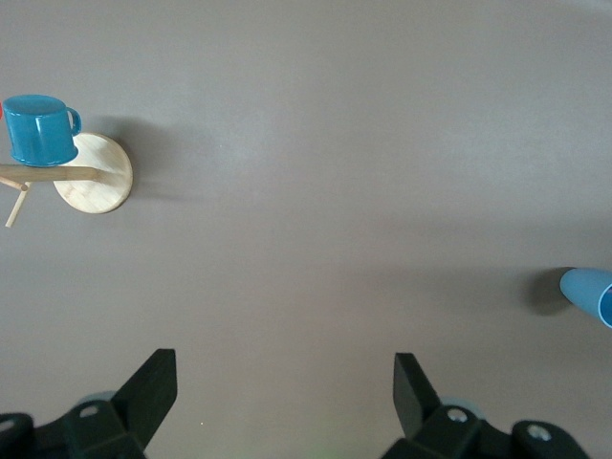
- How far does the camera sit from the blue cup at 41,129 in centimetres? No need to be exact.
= 45
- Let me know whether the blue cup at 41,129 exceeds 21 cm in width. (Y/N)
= N
